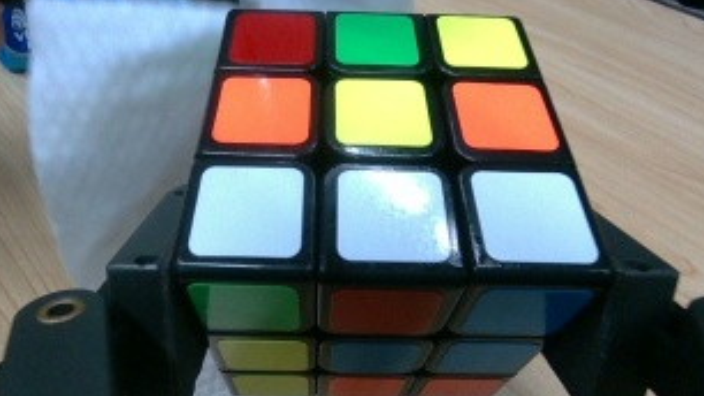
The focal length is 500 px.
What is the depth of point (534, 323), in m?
0.075
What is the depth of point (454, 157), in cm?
7.6
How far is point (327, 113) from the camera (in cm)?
8.0
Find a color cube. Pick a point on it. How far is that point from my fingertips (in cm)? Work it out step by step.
Where the fingertips would meet: pixel (354, 222), depth ~ 11.2 cm
Color cube: pixel (392, 256), depth ~ 6.7 cm
Ahead = object depth - fingertip depth = 6.7 - 11.2 = -4.5 cm
Right of the fingertips ~ 0.2 cm
Down from the fingertips ~ 0.2 cm
Straight-line distance = sqrt(ahead**2 + right**2 + down**2) = sqrt((-4.5)**2 + 0.2**2 + 0.2**2) = 4.5 cm
